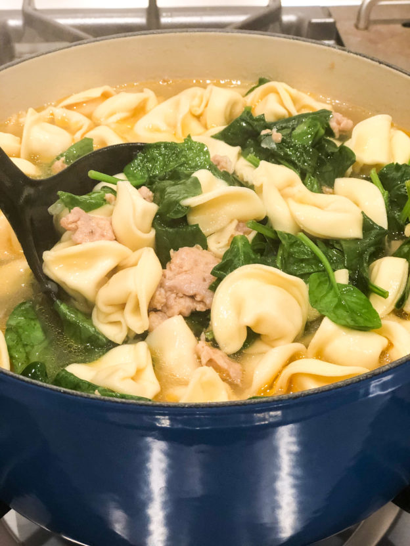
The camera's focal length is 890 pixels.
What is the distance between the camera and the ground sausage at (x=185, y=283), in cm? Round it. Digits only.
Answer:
33
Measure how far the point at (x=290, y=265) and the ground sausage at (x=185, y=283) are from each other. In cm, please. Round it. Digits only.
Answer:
4
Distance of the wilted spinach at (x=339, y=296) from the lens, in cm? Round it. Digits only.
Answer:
32
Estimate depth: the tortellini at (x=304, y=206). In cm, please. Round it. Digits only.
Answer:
36
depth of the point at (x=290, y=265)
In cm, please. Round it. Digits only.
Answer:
34
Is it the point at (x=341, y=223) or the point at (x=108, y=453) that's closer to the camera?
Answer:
point at (x=108, y=453)
